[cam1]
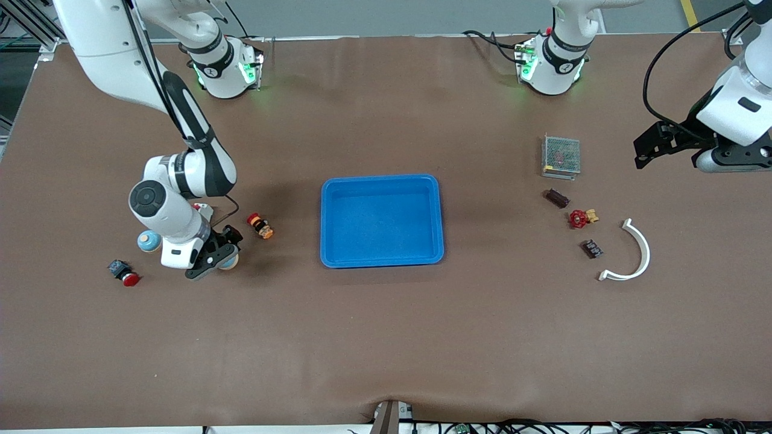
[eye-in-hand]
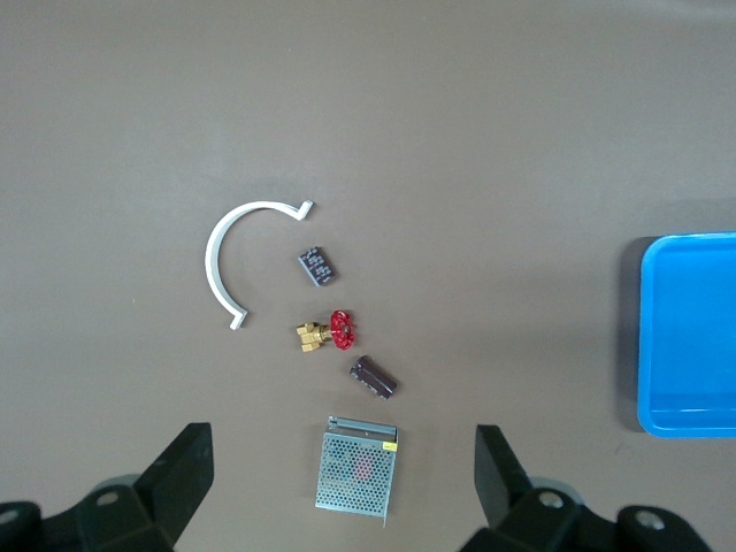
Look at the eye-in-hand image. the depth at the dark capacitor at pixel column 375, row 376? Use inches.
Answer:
23.5 inches
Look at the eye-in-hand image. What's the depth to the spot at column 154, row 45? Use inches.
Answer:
22.9 inches
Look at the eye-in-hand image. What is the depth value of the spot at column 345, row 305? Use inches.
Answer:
24.0 inches
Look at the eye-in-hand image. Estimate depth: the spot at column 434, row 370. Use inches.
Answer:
24.1 inches
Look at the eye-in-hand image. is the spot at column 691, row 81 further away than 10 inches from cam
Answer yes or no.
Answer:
Yes
